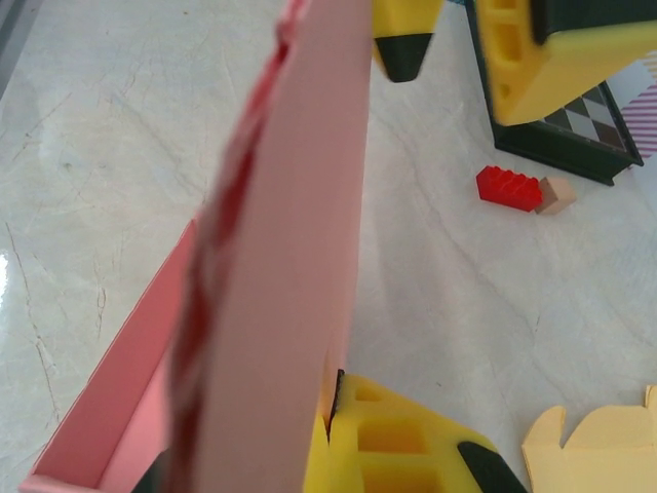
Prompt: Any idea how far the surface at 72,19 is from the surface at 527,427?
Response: ~514 millimetres.

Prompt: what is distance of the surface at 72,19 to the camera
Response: ~356 millimetres.

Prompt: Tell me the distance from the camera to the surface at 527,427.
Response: ~308 millimetres.

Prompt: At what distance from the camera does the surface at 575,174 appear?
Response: ~496 millimetres.

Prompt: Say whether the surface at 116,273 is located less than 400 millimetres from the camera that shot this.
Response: Yes.

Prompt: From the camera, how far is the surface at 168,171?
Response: ~315 millimetres.

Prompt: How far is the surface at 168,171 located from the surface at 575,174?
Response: ~471 millimetres.

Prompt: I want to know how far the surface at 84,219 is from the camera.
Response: ~275 millimetres.

